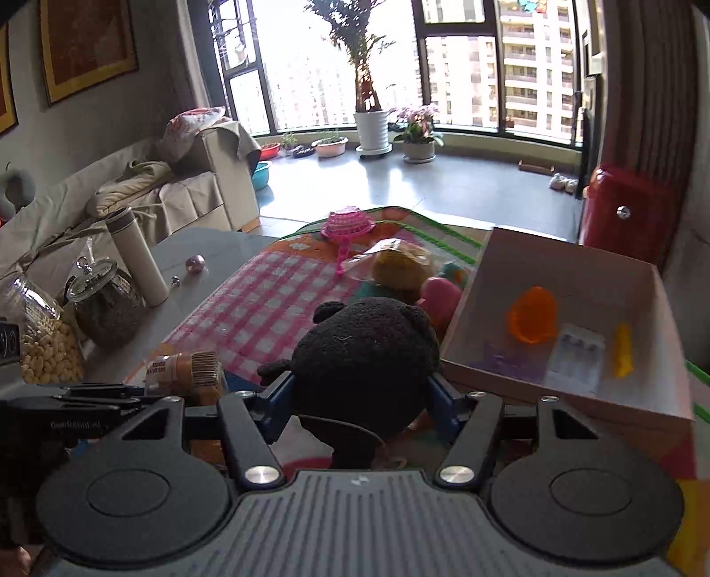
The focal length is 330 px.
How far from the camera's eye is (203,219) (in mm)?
1477

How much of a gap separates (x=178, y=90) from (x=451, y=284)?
2.14 m

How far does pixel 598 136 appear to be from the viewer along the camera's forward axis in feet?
3.17

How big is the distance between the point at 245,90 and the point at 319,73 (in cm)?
114.6

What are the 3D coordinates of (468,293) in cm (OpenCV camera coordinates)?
(8.6, -0.6, 25.5)

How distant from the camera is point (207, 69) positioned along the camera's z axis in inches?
61.05

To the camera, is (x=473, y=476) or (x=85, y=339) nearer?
(x=473, y=476)

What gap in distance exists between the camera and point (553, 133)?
2.16 meters

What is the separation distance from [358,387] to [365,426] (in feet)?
0.05

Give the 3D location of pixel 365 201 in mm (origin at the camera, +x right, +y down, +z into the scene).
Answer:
(33, -616, 2015)

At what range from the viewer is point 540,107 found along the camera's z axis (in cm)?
207.9

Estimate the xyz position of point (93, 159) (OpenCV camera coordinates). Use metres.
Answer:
(-1.627, -0.858, 1.391)

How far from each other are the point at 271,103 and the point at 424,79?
182.9 cm

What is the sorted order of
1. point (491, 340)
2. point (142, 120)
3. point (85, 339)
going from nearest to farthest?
point (491, 340), point (85, 339), point (142, 120)

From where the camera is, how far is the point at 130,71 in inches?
54.95

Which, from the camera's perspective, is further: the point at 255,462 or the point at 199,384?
the point at 199,384

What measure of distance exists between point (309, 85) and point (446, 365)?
358.5cm

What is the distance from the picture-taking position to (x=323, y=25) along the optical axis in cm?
234.8

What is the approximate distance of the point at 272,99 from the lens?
321.1 cm

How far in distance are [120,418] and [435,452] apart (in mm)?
216

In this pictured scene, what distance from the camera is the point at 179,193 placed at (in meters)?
1.32

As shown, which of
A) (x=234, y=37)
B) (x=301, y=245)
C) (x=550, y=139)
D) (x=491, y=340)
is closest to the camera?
(x=491, y=340)

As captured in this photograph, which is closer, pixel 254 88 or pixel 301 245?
pixel 301 245
